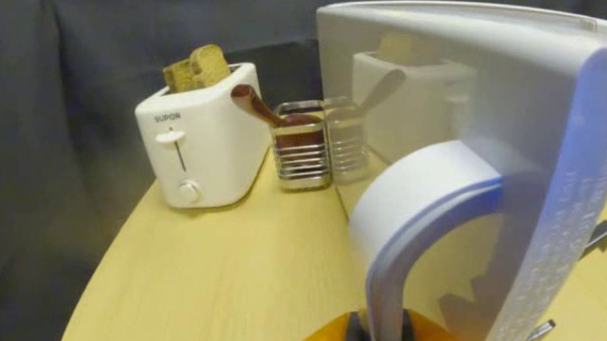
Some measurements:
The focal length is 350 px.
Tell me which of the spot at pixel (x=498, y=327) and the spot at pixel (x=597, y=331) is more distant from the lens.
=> the spot at pixel (x=597, y=331)
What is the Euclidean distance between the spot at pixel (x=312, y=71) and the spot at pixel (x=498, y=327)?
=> approx. 755 millimeters
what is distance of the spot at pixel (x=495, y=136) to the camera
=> approx. 78 millimeters
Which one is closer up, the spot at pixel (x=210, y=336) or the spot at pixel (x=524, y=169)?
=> the spot at pixel (x=524, y=169)
